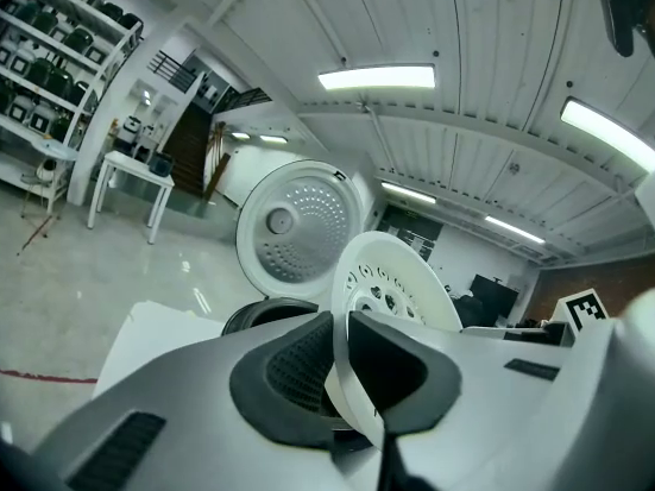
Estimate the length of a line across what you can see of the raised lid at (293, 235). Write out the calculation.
Actual span ≈ 25.8 cm
Edges: (262, 293), (331, 164)
Span in pixels = √((331 - 262)² + (293 - 164)²) = 146 px
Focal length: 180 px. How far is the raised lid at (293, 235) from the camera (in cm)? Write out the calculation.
Distance from the camera = focal length × actual span / span in pixels = 180 × 25.8 / 146 = 31.8 cm
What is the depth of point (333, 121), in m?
3.019
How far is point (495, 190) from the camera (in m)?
2.452
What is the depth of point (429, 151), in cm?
256.8
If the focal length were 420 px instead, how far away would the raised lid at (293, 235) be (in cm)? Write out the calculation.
Distance from the camera = focal length × actual span / span in pixels = 420 × 25.8 / 146 = 74.2 cm
